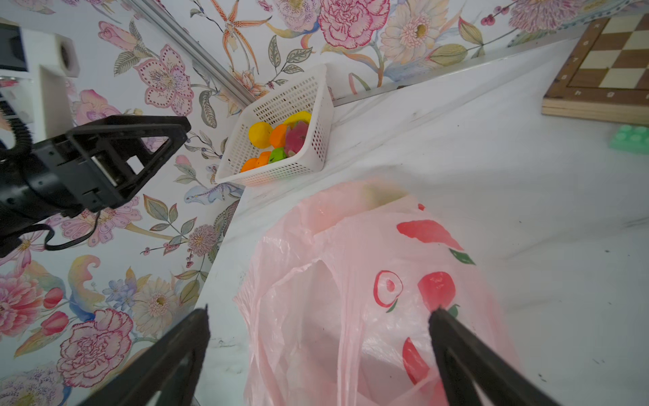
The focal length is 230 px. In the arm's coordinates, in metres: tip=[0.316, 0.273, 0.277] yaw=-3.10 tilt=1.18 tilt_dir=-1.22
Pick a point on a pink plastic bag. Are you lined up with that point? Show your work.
Pink plastic bag: at (357, 263)
Spot straight below the gripper: (451, 351)
Error right in the image ≈ -0.022 m
Error up in the image ≈ 0.054 m
Image right, in the arm's axes = (cos(yaw), sin(yaw)) = (cos(-3.10), sin(-3.10)) = (-0.999, -0.042)
Image up, in the arm's axes = (-sin(yaw), cos(yaw)) = (0.042, -0.999)
Move = error right × image right + error up × image up = -0.022 × (-0.999, -0.042) + 0.054 × (0.042, -0.999) = (0.024, -0.053) m
Goal = tip + move = (0.316, 0.273) + (0.024, -0.053) = (0.340, 0.220) m
Distance to move = √(0.024² + (-0.053)²) = 0.058 m
Lined up (within 0.02 m)? 0.058 ≥ 0.02, so no
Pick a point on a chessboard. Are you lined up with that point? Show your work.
Chessboard: at (578, 97)
Spot straight below the gripper: (451, 351)
Error right in the image ≈ 0.218 m
Error up in the image ≈ 0.233 m
Image right, in the arm's axes = (cos(yaw), sin(yaw)) = (cos(-3.10), sin(-3.10)) = (-0.999, -0.042)
Image up, in the arm's axes = (-sin(yaw), cos(yaw)) = (0.042, -0.999)
Move = error right × image right + error up × image up = 0.218 × (-0.999, -0.042) + 0.233 × (0.042, -0.999) = (-0.208, -0.242) m
Goal = tip + move = (0.316, 0.273) + (-0.208, -0.242) = (0.108, 0.031) m
Distance to move = √((-0.208)² + (-0.242)²) = 0.319 m
Lined up (within 0.02 m)? 0.319 ≥ 0.02, so no
